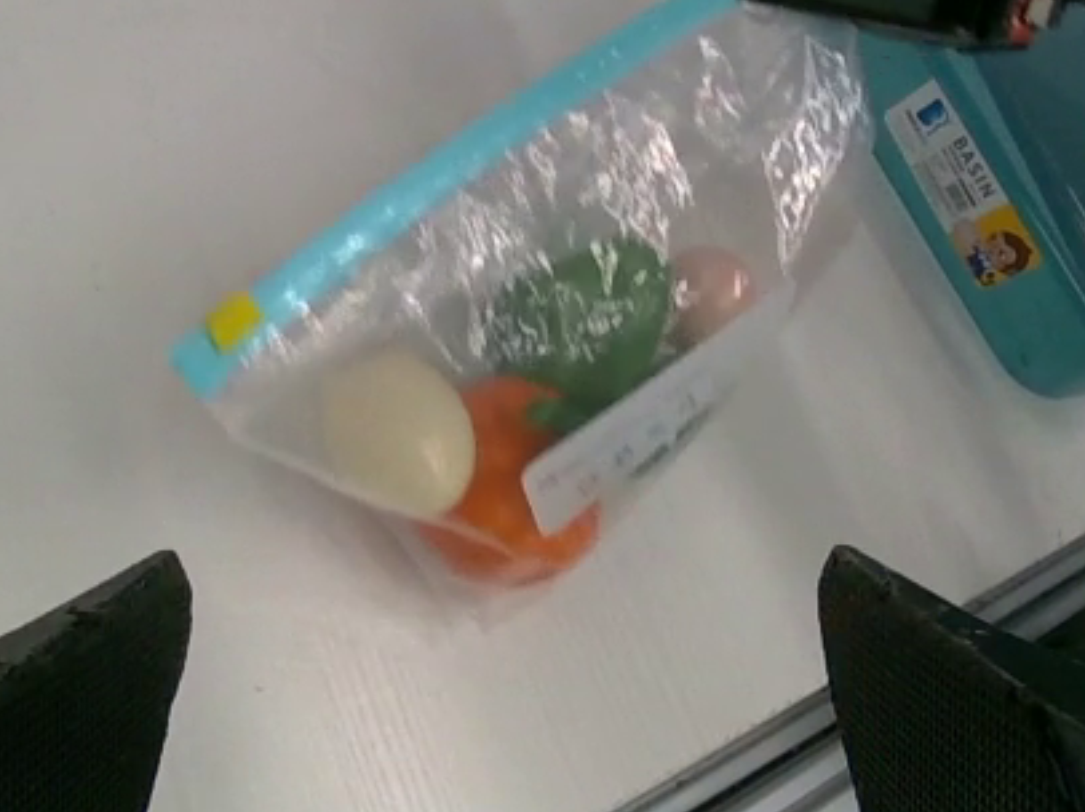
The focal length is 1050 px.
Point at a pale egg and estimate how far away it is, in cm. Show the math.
Location: (396, 428)
Edges: (366, 504), (423, 362)
Size in the image = √((423 − 366)² + (504 − 362)²) = 153 px
Actual size ≈ 5.0 cm
Depth = focal length × actual size / size in the image = 1050 × 5.0 / 153 = 34.3 cm
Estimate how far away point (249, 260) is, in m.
0.433
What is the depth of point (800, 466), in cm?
55.2
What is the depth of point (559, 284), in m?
0.339
